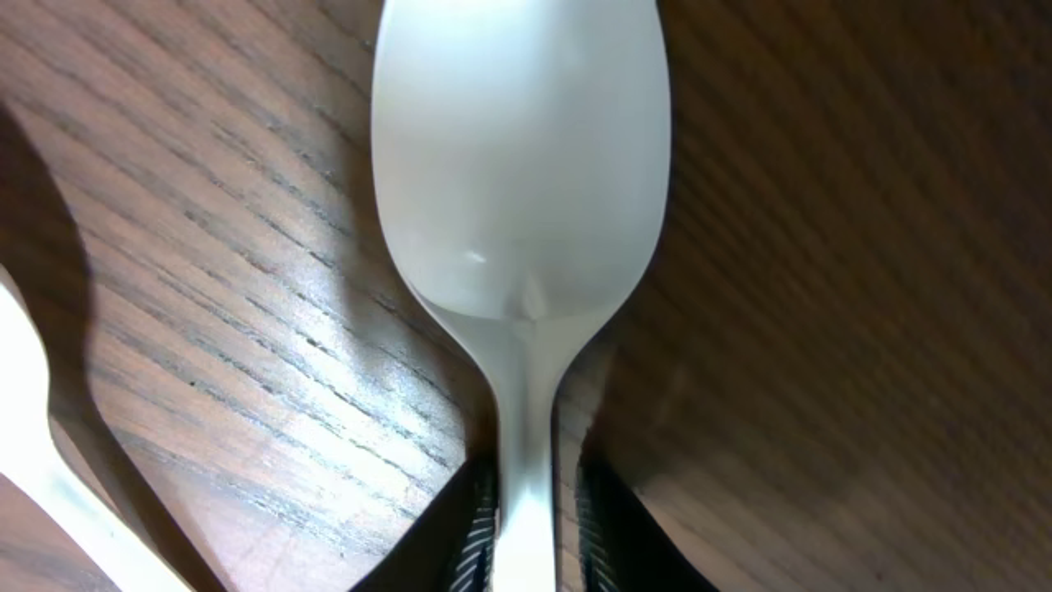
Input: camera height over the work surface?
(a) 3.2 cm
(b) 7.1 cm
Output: b
